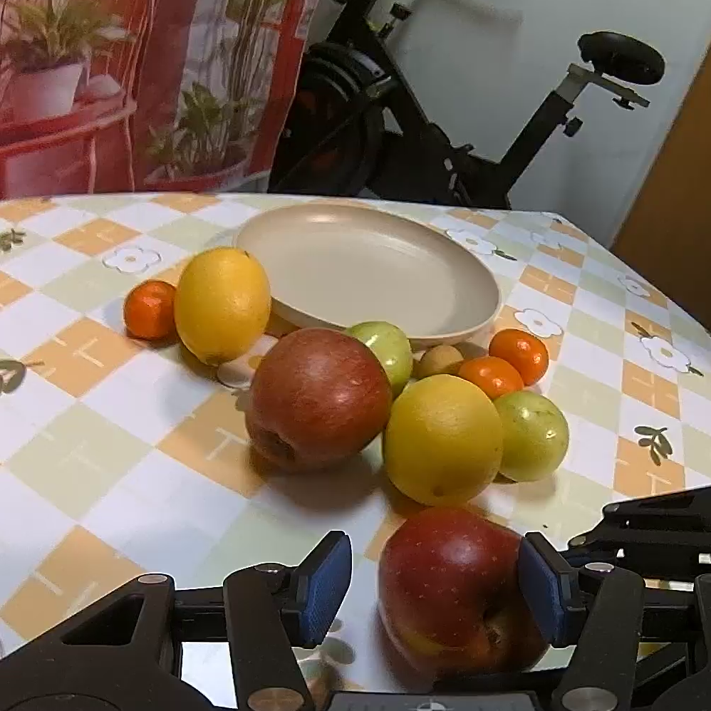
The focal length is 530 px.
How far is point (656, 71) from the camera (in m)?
0.899
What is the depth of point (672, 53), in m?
1.083
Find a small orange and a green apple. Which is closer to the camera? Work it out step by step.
Small orange: pixel (516, 347), depth ≈ 33.3 cm
Green apple: pixel (536, 430), depth ≈ 26.0 cm
Compare the depths: 26.0 < 33.3
Closer to the camera: green apple
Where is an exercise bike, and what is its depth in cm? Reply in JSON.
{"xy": [334, 147], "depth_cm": 127.5}
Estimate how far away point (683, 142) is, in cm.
76.3
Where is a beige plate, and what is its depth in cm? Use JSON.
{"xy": [342, 266], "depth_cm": 38.9}
